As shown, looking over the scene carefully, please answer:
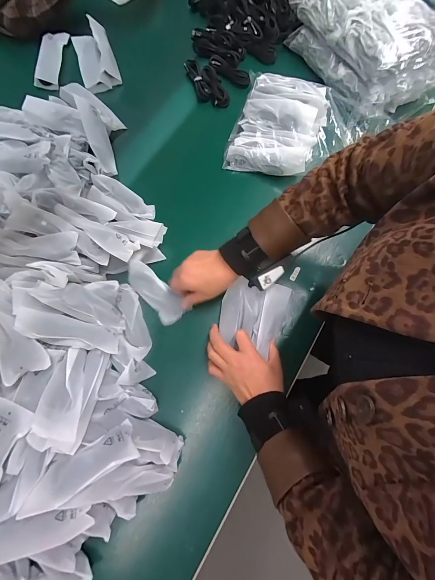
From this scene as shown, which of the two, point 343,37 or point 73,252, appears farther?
point 343,37

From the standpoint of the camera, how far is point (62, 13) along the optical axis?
2.018 ft

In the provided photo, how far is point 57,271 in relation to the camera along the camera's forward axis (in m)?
0.42

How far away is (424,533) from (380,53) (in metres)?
0.68

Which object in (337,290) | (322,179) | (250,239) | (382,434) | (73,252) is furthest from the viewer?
(73,252)

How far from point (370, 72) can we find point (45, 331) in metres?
0.72

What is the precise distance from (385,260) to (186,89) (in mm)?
694

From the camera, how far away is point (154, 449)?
17.13 inches

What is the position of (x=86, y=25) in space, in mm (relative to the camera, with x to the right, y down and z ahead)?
(-300, -608, 627)

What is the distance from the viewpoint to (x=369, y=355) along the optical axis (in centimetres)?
23.6

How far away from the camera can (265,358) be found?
0.46 meters

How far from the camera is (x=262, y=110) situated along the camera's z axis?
1.837 feet

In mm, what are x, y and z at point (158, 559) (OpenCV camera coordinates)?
(-82, 378, 443)

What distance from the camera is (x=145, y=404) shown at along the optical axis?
1.549 ft

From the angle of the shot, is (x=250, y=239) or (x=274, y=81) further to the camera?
(x=274, y=81)

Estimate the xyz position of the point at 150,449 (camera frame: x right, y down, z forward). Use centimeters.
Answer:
(-9.5, 22.6, 43.6)

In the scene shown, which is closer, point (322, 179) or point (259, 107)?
point (322, 179)

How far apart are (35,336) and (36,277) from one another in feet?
0.30

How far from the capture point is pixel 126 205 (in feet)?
1.81

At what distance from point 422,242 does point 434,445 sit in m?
0.13

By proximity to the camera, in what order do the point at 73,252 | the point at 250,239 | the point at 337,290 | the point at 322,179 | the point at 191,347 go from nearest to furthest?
the point at 337,290 → the point at 322,179 → the point at 250,239 → the point at 73,252 → the point at 191,347

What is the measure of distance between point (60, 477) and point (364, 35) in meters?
0.86

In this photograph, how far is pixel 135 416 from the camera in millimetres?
469
